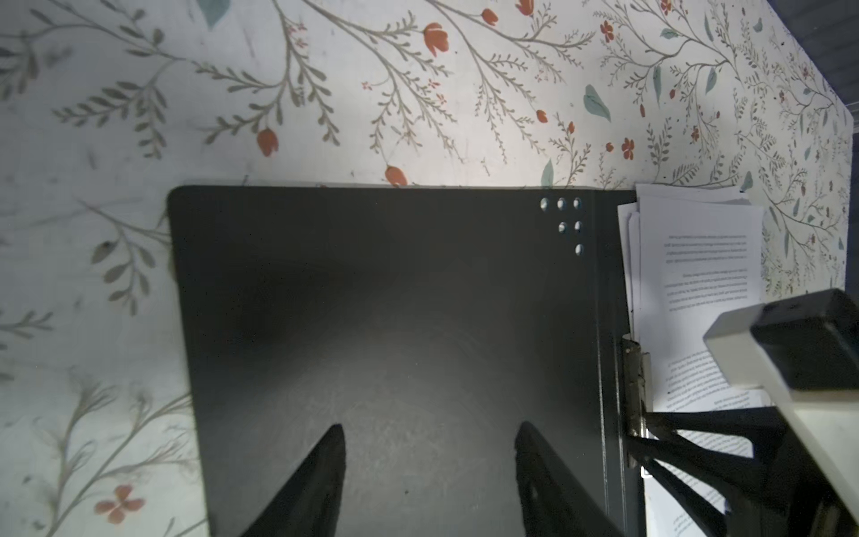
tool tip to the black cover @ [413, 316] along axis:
0.067 m
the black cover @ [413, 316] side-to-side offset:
0.007 m left
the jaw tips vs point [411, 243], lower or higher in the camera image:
lower
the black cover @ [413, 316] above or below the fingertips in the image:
above
